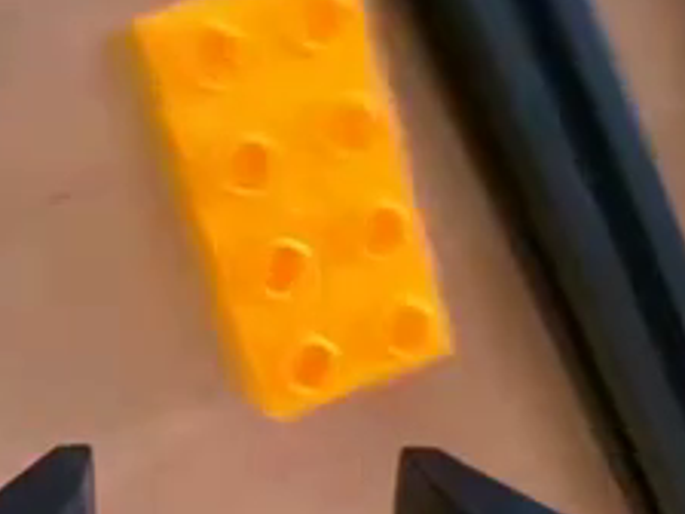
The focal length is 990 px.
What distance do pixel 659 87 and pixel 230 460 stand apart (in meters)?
0.101

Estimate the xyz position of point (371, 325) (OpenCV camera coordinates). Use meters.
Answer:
(0.004, 0.011, 0.155)

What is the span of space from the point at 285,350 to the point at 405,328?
19mm

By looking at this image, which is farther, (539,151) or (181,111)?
(539,151)

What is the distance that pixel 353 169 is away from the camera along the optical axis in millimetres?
148

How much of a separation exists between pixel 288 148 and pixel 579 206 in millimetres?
50

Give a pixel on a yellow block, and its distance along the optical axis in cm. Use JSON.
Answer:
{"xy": [295, 182], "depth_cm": 14.6}

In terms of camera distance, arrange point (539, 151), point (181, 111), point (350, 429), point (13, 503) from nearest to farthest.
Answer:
point (13, 503), point (181, 111), point (539, 151), point (350, 429)

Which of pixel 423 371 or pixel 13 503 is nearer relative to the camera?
pixel 13 503

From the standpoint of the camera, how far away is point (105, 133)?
15.7cm

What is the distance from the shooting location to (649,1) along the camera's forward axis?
0.186 meters

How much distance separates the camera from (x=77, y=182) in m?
0.157

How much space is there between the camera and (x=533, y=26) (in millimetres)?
160

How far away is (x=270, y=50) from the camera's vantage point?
14.1cm

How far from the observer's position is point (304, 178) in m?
0.146

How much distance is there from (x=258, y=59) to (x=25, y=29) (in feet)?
0.127

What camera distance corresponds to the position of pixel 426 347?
0.159 meters

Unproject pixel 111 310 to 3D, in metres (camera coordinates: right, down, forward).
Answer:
(-0.039, 0.009, 0.163)
